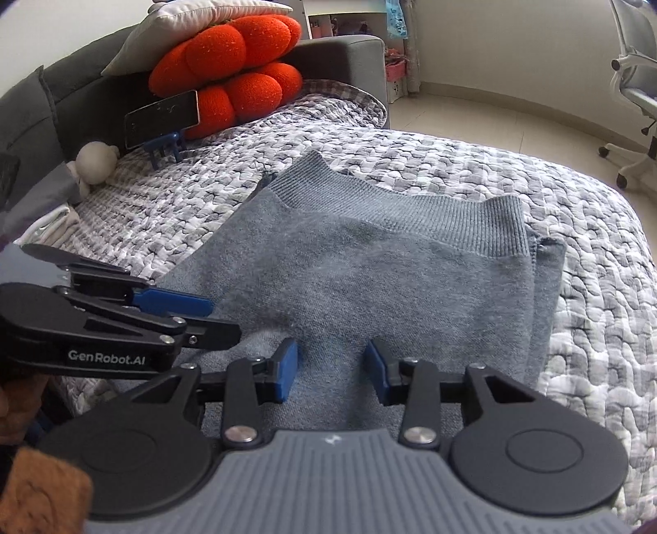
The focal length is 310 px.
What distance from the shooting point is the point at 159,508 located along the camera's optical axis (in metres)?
0.033

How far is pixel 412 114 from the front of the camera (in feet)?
5.124

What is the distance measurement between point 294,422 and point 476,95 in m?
2.205

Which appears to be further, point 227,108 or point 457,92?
point 457,92

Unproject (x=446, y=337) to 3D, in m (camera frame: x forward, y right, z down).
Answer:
(0.157, 0.064, 0.036)

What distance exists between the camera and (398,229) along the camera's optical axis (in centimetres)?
21.2

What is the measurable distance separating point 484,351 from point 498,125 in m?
1.724

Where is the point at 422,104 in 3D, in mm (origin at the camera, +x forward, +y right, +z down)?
(1671, 591, -1071)

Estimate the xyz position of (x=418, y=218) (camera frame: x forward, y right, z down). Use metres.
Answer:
(0.223, 0.068, -0.041)

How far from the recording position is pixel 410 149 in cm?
35.1

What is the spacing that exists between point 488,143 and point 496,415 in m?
1.518

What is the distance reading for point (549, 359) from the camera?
0.484ft

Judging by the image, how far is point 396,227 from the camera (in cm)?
21.5

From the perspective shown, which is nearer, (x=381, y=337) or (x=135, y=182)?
(x=381, y=337)

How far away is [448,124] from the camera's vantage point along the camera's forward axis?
1.420m

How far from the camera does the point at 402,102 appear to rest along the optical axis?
68.20 inches

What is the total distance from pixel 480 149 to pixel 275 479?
0.418 m

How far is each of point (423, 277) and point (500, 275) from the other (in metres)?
0.052

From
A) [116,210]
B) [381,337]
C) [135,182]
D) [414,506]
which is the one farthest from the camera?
[135,182]

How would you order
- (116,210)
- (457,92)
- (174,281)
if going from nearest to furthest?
(174,281) < (116,210) < (457,92)

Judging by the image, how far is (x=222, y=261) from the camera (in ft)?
0.761

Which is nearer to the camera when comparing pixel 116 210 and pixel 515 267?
pixel 515 267

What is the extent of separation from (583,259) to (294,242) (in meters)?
0.241
